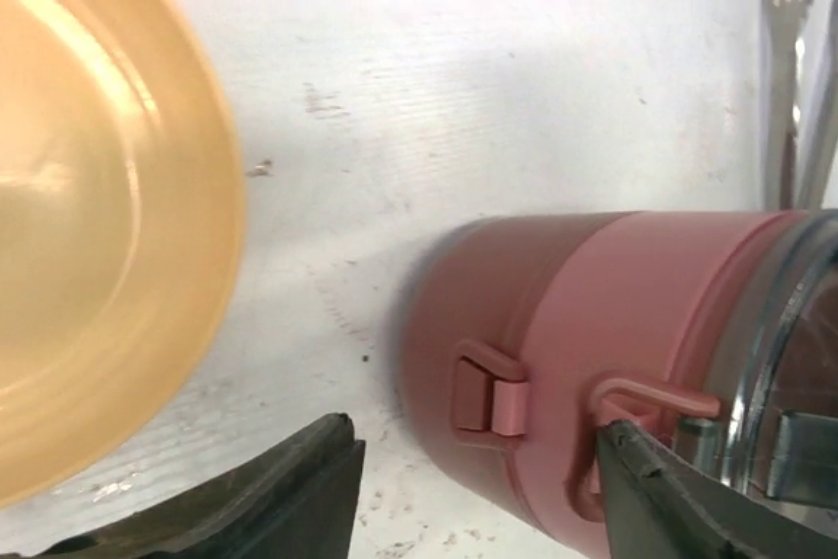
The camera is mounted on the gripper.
<question>To measure how far the lid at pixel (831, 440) is from the gripper, holding the tape's zero end at the lid, which way would the tape run as seen from the camera, left or right?</question>
<answer>left</answer>
<question>Suppose the yellow plate at pixel (64, 168) gets flicked horizontally so it leaves the picture as soon as possible. Does it go right or left?</question>
<answer>left</answer>
<question>If the camera rolled a full turn around its lens axis, which side of the image would the lid be on, right or left?</question>
<answer>right</answer>
